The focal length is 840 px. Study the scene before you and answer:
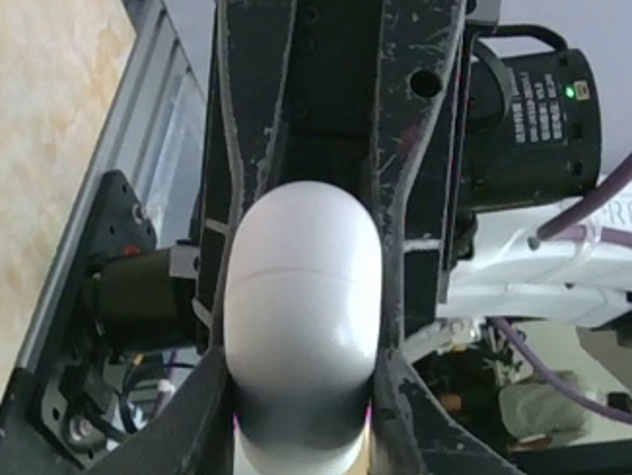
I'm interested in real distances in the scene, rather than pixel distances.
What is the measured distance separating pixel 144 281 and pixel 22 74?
0.456 feet

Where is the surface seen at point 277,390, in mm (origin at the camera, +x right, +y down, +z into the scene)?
(-6, 23, 124)

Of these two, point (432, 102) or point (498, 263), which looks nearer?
point (432, 102)

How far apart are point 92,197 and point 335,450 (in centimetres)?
43.9

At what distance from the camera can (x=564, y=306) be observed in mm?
486

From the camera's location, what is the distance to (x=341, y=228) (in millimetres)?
126

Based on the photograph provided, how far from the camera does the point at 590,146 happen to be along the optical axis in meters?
0.303

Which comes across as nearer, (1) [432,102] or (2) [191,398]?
(2) [191,398]

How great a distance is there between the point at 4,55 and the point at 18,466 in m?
0.225

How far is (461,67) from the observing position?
0.238 meters

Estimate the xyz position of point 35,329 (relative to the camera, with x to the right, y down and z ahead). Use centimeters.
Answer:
(-15.2, 5.0, 45.3)

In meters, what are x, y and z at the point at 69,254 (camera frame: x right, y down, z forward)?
(-0.148, 0.010, 0.500)

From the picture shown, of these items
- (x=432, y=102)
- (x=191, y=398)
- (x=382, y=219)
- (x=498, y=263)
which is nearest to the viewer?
(x=191, y=398)

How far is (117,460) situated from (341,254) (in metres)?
0.045

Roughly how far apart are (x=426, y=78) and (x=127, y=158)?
1.415 ft

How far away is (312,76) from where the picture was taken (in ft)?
0.683

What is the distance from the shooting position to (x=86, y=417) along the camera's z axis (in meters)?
0.460

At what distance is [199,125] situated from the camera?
29.91 inches

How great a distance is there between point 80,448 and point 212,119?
0.290 metres

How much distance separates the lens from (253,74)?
203 millimetres

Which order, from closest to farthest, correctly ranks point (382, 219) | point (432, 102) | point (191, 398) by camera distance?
point (191, 398) < point (382, 219) < point (432, 102)

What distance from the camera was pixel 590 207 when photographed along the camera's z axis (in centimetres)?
31.1
